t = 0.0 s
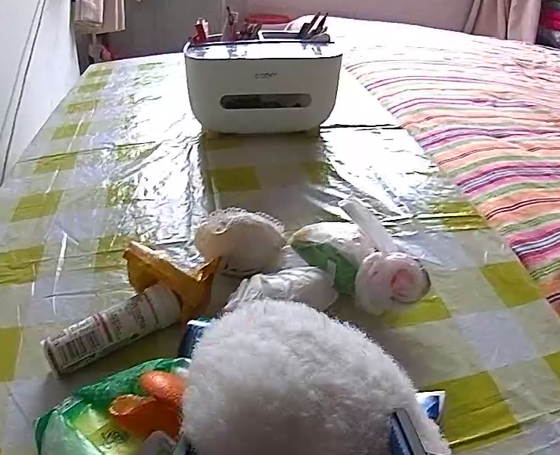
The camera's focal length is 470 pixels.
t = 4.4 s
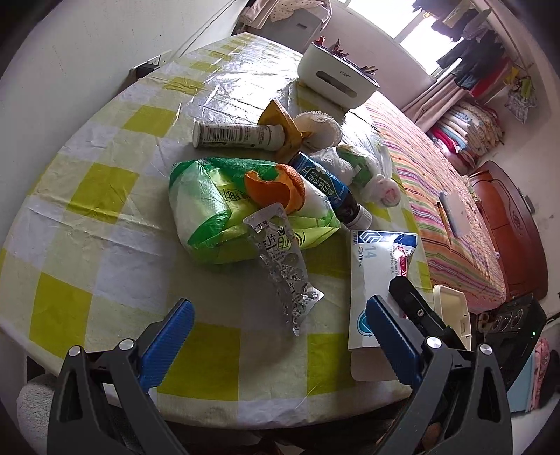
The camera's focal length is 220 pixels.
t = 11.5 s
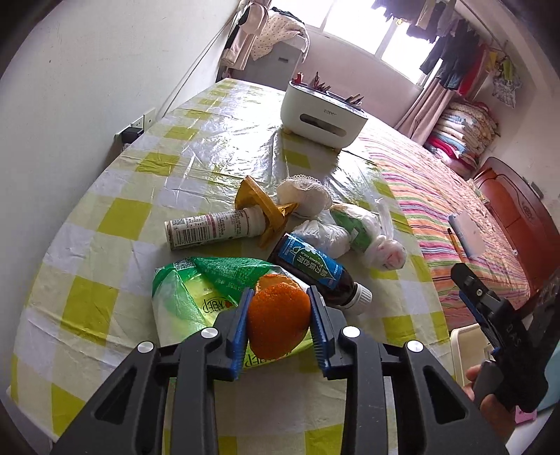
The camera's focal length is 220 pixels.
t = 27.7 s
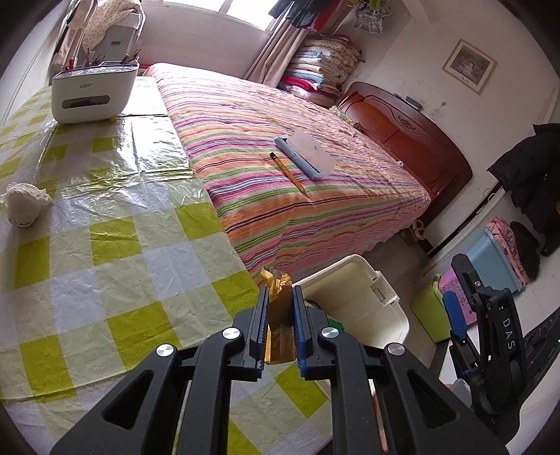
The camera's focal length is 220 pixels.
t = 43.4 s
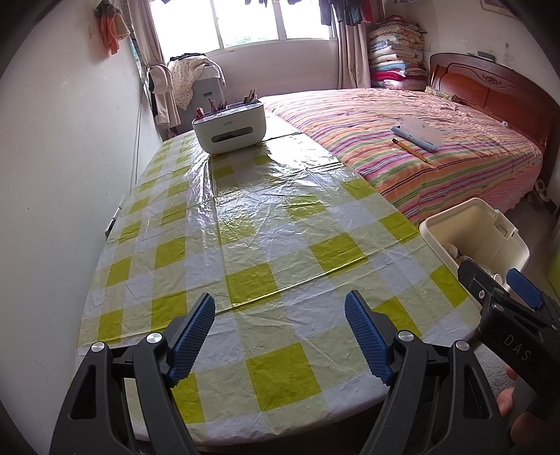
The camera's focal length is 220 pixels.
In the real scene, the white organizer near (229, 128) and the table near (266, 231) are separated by 35.5 centimetres, point to point.
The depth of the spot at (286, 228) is 31.0 centimetres.
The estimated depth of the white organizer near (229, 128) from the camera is 50.2 centimetres.
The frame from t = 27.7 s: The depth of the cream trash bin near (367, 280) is 35.1 centimetres.
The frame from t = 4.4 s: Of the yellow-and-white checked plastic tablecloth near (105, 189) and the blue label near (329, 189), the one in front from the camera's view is the yellow-and-white checked plastic tablecloth.
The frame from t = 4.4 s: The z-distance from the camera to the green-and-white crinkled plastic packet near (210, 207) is 14.0 centimetres.
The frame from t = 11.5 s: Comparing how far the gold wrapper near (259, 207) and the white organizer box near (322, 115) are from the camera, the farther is the white organizer box.
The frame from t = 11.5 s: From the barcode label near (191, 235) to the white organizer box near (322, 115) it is 39.2 centimetres.
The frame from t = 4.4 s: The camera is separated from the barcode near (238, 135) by 20.6 centimetres.
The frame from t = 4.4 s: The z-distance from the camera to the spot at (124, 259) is 12.7 centimetres.
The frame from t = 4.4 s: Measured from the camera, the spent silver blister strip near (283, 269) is 15.4 centimetres away.
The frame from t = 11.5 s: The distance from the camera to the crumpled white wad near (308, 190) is 24.7 centimetres.
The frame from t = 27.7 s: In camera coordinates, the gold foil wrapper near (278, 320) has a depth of 10.2 centimetres.
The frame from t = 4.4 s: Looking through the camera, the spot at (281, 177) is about 15.3 centimetres away.
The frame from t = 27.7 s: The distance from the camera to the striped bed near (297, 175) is 44.5 centimetres.
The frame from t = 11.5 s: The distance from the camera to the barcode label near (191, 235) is 19.0 centimetres.
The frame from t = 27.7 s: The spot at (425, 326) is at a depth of 105.5 centimetres.
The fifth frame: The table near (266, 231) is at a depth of 31.2 centimetres.
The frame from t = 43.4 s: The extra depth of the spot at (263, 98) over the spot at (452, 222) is 102.1 centimetres.
